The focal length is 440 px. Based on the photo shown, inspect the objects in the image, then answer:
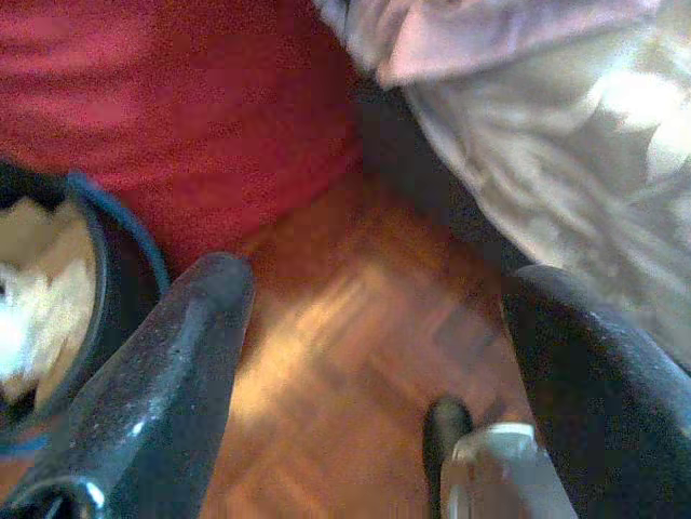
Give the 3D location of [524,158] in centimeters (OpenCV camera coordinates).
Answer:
(15.1, -8.5, 36.6)

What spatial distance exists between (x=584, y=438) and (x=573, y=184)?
329mm

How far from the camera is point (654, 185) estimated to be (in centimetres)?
29.8

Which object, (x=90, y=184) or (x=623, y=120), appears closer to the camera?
(x=623, y=120)

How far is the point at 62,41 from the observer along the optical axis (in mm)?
322

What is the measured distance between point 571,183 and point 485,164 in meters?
0.082

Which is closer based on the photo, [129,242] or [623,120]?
[623,120]

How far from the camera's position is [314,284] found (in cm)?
69.9

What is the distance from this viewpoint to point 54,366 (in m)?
0.539

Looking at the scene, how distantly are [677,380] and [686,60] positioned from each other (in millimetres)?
296

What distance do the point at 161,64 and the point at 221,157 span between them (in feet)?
0.464

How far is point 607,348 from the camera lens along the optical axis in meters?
0.067

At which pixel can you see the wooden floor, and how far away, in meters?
(346, 368), 0.663 meters

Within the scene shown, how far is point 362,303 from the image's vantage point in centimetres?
68.3

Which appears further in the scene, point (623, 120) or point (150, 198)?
point (150, 198)

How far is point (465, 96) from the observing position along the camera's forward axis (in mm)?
360

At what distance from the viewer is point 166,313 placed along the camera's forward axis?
0.071m

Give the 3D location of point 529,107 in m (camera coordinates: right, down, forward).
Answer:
(0.138, -0.114, 0.323)
